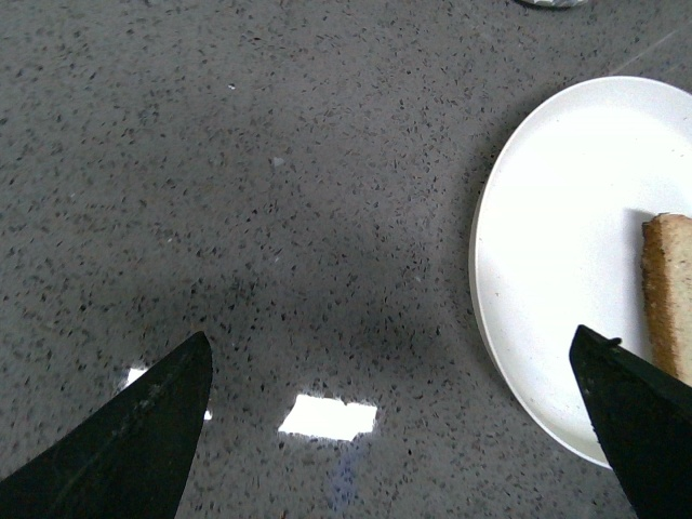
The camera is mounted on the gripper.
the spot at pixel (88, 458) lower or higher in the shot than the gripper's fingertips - Lower.
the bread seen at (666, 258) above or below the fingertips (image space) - Above.
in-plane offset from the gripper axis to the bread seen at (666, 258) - 14.3 cm right, 3.2 cm down.
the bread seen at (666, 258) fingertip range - 17.7 cm.
